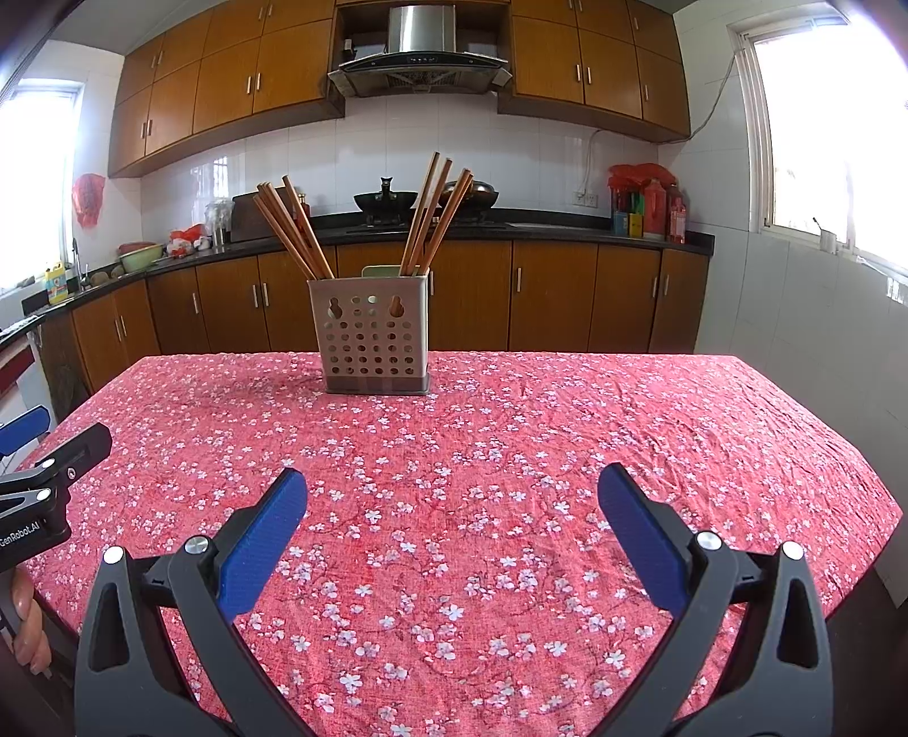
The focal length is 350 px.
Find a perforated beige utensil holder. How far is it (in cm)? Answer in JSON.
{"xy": [370, 318], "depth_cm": 38.3}
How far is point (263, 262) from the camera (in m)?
1.386
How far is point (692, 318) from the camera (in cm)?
167.8
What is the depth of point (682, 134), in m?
1.405
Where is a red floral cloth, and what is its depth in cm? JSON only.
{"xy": [455, 584], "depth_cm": 19.7}
